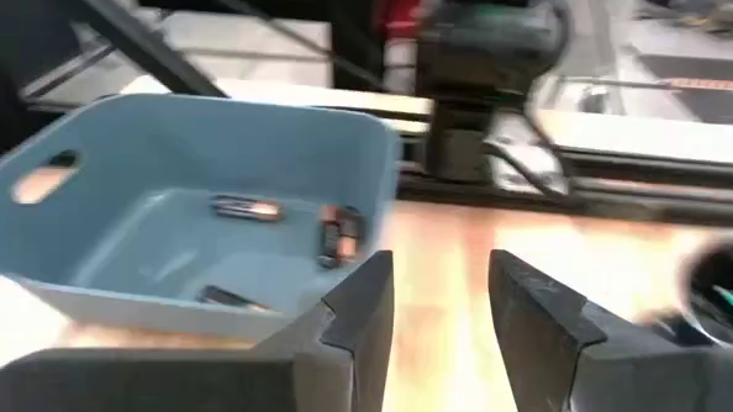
The distance between the lens and the black-and-copper battery at (231,206) is 28.9 centimetres.
The TCP must translate sideways to align with the black-and-copper battery at (231,206), by 13.4 centimetres to the left.
